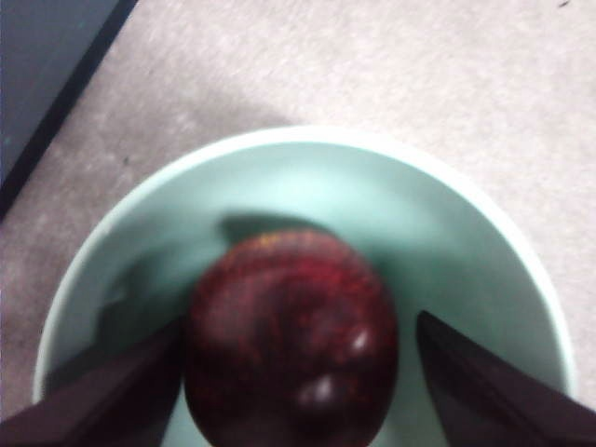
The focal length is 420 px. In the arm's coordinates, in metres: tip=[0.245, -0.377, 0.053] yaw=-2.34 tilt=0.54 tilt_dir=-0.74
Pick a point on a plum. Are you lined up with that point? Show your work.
Plum: at (291, 338)
Going straight down, the gripper lands at: (308, 325)
Error right in the image ≈ -0.003 m
Error up in the image ≈ -0.001 m
Image right, in the arm's axes = (cos(yaw), sin(yaw)) = (cos(-2.34), sin(-2.34)) = (-0.696, -0.718)
Image up, in the arm's axes = (-sin(yaw), cos(yaw)) = (0.718, -0.696)
Move = error right · image right + error up · image up = -0.003 · (-0.696, -0.718) + (-0.001) · (0.718, -0.696) = (0.001, 0.003) m
Target = tip + move = (0.245, -0.377) + (0.001, 0.003) = (0.246, -0.374) m
Distance to move = √(0.001² + 0.003²) = 0.003 m
Lined up (within 0.02 m)? 0.003 < 0.02, so yes
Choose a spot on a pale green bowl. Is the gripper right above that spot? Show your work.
Pale green bowl: at (484, 242)
Going straight down, the gripper lands at: (308, 325)
Error right in the image ≈ 0.046 m
Error up in the image ≈ 0.021 m
Image right, in the arm's axes = (cos(yaw), sin(yaw)) = (cos(-2.34), sin(-2.34)) = (-0.696, -0.718)
Image up, in the arm's axes = (-sin(yaw), cos(yaw)) = (0.718, -0.696)
Move = error right · image right + error up · image up = 0.046 · (-0.696, -0.718) + 0.021 · (0.718, -0.696) = (-0.017, -0.048) m
Target = tip + move = (0.245, -0.377) + (-0.017, -0.048) = (0.228, -0.425) m
Distance to move = √((-0.017)² + (-0.048)²) = 0.051 m
Lined up (within 0.02 m)? 0.051 ≥ 0.02, so no
